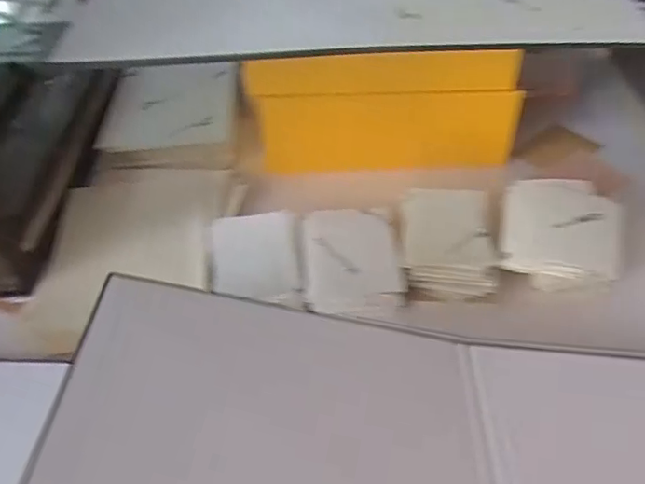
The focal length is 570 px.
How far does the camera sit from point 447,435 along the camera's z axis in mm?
400

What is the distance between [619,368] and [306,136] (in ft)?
1.359

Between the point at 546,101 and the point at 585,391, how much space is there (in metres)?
0.501

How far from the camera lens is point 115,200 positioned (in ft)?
2.199

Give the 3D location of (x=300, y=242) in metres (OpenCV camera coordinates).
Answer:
(-0.022, 0.000, 0.583)

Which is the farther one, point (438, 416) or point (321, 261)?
point (321, 261)

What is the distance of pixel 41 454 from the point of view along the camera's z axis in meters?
0.308

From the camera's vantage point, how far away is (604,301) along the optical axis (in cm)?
56.6

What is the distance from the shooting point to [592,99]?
2.556ft

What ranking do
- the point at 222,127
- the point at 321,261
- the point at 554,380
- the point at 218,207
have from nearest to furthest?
1. the point at 554,380
2. the point at 321,261
3. the point at 218,207
4. the point at 222,127

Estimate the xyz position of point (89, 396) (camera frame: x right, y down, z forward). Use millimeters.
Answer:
(-129, 86, 320)

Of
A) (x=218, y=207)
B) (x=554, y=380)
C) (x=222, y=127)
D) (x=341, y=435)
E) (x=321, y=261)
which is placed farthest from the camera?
(x=222, y=127)

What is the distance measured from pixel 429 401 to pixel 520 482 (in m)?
0.081

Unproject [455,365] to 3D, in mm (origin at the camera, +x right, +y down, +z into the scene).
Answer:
(105, 97, 441)

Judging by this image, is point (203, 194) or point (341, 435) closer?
point (341, 435)

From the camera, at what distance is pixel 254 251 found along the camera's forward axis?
581 millimetres

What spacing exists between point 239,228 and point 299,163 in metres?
0.138

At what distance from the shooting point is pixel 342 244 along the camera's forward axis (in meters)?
0.561

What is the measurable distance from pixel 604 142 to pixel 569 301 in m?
0.304

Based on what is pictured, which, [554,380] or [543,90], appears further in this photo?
[543,90]

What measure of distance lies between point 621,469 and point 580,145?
0.495m

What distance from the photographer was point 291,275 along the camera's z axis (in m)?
0.569

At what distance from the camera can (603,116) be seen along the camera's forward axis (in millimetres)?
767
